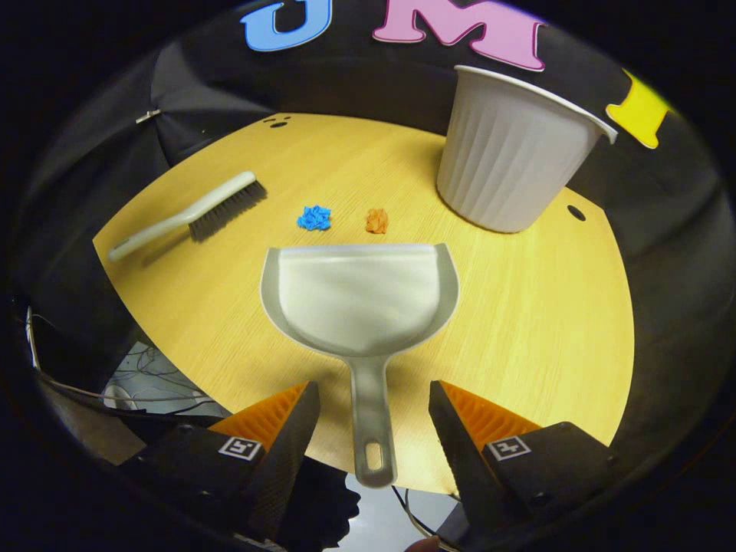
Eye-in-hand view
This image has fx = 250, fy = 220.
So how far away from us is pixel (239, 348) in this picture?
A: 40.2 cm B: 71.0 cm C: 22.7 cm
C
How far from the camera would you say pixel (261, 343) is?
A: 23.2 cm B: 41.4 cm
A
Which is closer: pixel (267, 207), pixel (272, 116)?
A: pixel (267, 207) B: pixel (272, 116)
A
